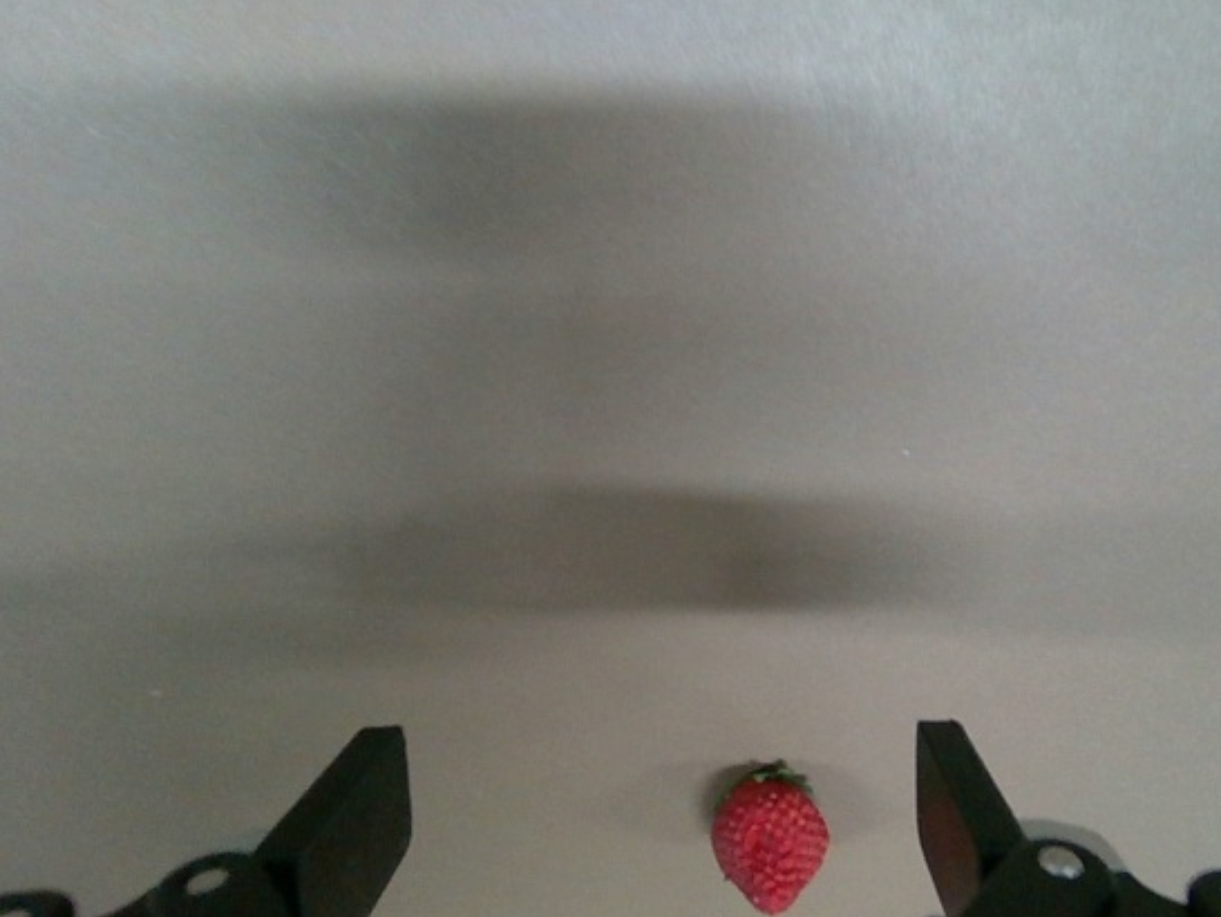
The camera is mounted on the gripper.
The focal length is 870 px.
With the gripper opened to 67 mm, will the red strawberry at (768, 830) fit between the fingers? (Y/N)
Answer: Y
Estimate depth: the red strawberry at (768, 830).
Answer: I'd say 9.0 in.
